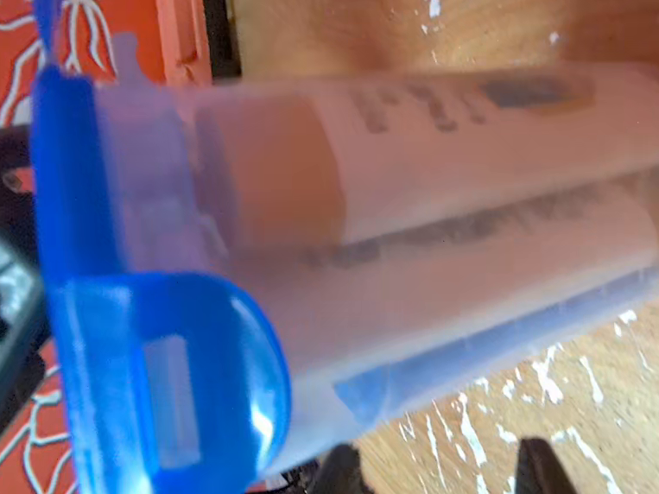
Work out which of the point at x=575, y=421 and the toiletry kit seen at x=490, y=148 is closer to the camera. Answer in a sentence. I'd say the toiletry kit seen at x=490, y=148.
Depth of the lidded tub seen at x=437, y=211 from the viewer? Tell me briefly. Roughly 11.2 centimeters.
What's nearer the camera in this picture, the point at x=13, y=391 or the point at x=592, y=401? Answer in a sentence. The nearer one is the point at x=13, y=391.
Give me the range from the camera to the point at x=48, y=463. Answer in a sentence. That's 82.2 centimeters.
